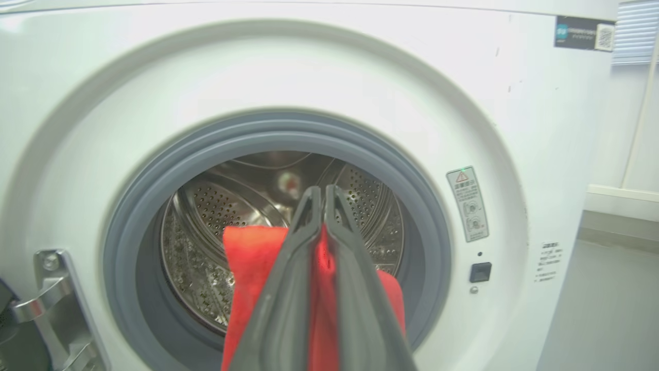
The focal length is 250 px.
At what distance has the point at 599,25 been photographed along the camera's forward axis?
200 millimetres

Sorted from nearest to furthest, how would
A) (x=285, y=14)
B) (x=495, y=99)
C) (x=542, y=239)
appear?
(x=285, y=14), (x=495, y=99), (x=542, y=239)

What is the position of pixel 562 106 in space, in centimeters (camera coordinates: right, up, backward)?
(20.5, 6.3, -21.3)

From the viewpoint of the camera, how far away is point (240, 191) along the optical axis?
2.008ft

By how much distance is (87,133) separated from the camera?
19.3cm

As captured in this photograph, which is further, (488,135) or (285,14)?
(488,135)

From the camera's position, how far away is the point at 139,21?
0.539 ft

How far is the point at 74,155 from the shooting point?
196 mm

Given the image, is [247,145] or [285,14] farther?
[247,145]

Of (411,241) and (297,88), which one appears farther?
(411,241)

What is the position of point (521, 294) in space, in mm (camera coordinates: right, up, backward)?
(207, -123, -264)

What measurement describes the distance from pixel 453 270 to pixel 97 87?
35.6cm

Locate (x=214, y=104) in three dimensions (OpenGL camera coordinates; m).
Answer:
(-0.088, 0.059, -0.198)

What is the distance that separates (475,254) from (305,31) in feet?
0.88

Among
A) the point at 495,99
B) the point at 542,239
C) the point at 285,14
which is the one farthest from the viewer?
the point at 542,239

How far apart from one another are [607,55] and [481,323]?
0.971 ft

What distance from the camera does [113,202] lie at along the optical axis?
211 mm

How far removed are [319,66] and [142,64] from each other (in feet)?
0.42

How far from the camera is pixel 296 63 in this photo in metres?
0.20

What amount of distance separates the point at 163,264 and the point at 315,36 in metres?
0.32

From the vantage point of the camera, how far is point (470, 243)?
0.26m

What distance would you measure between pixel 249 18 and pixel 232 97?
5.7cm

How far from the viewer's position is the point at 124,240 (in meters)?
0.22
